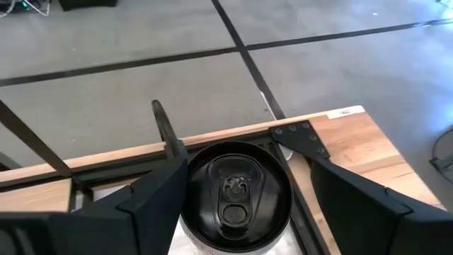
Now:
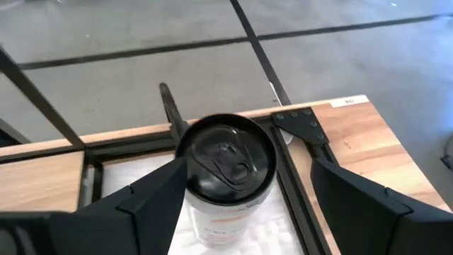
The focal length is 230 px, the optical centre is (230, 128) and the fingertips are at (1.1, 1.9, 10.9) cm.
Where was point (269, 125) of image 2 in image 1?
[268, 141]
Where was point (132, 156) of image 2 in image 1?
[124, 180]
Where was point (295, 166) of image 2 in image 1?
[297, 182]
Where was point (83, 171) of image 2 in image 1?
[70, 198]
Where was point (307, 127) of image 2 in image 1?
[307, 142]
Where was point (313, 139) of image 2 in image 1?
[314, 154]
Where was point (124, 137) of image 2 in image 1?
[114, 159]
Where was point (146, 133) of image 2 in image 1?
[139, 154]
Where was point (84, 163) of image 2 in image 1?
[72, 191]
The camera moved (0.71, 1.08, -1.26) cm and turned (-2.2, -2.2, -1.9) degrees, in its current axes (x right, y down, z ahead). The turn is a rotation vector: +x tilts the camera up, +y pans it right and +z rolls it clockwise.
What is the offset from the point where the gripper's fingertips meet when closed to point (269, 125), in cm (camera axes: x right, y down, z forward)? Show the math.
In image 1: (268, 141)
Lens distortion: small
With the camera's turn undone = (268, 141) rotated by (2.2, 2.2, 1.9) degrees = (277, 134)
Shift in y = 134 − 125 = 9 px, too small to triangulate
Estimated depth ≈ 31.1 cm
Right of the camera = (x − centre x) × depth / focal length = (269 − 230) × 31.1 / 230 = 5.3 cm
Down from the camera = (y − centre y) × depth / focal length = (125 − 128) × 31.1 / 230 = -0.4 cm
Offset = (right, down, depth) − fingertips = (5.3, -0.4, 31.1) − (1.1, 1.9, 10.9) = (4.2, -2.3, 20.2) cm
Between the fingers? no
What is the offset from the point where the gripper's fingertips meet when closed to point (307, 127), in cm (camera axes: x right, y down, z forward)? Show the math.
In image 1: (307, 142)
Lens distortion: small
With the camera's turn undone = (307, 142) rotated by (2.2, 2.2, 1.9) degrees = (316, 136)
Shift in x = 316 − 307 = 9 px, too small to triangulate
Estimated depth ≈ 30.8 cm
Right of the camera = (x − centre x) × depth / focal length = (307 − 230) × 30.8 / 230 = 10.3 cm
Down from the camera = (y − centre y) × depth / focal length = (127 − 128) × 30.8 / 230 = -0.1 cm
Offset = (right, down, depth) − fingertips = (10.3, -0.1, 30.8) − (1.1, 1.9, 10.9) = (9.2, -2.0, 19.9) cm
Between the fingers? no
